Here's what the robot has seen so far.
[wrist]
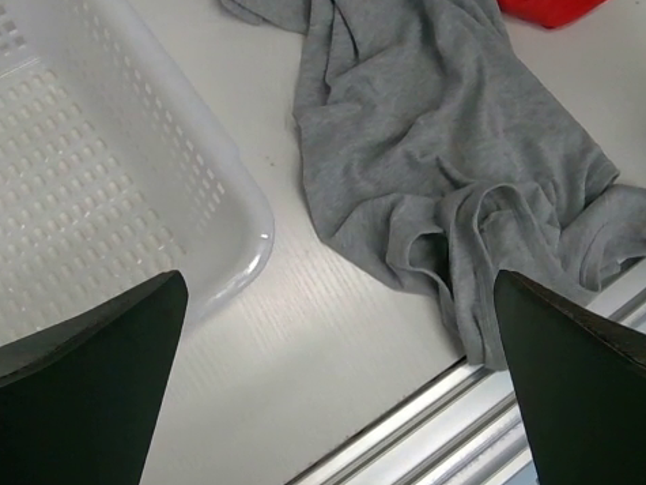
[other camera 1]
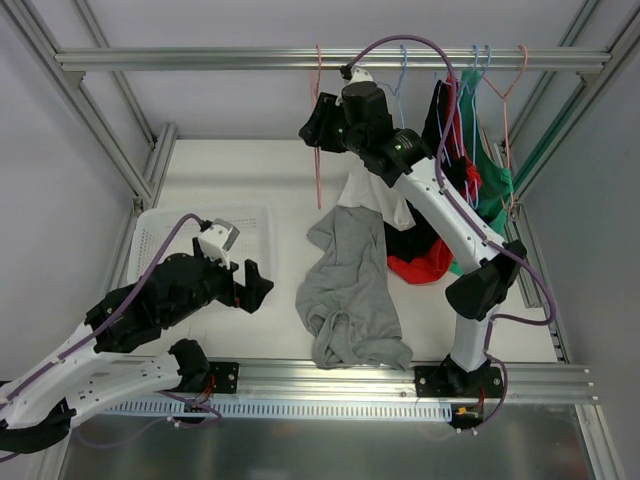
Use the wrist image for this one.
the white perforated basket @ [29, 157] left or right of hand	Left.
